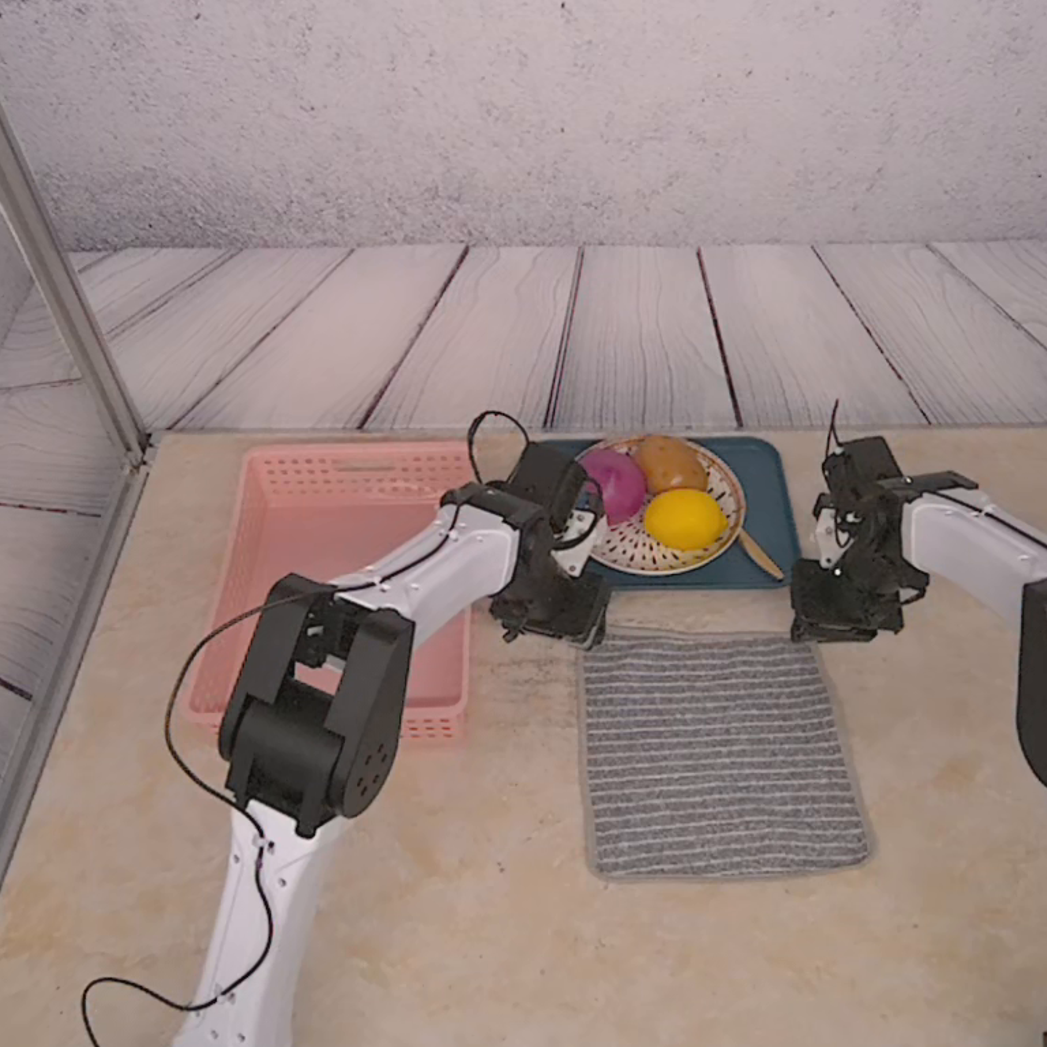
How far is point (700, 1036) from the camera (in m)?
0.81
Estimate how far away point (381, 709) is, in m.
0.61
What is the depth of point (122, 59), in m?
0.93
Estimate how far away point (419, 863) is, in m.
0.90
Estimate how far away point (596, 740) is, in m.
0.97
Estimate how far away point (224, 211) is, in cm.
105.0
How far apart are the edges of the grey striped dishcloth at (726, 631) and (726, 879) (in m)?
0.24
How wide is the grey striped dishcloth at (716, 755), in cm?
24.5
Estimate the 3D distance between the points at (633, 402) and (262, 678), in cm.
71.8
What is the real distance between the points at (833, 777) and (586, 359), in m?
0.53
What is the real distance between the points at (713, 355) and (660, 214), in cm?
19.5
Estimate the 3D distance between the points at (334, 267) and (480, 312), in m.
0.16
